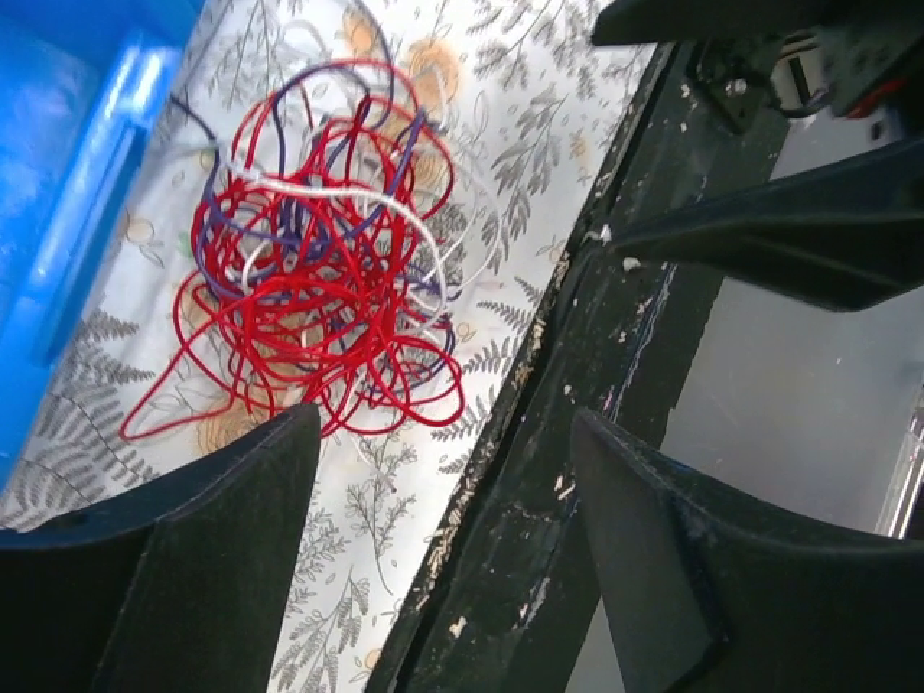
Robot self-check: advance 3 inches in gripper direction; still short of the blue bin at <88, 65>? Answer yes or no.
yes
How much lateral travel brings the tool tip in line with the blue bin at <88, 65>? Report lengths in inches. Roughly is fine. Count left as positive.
5
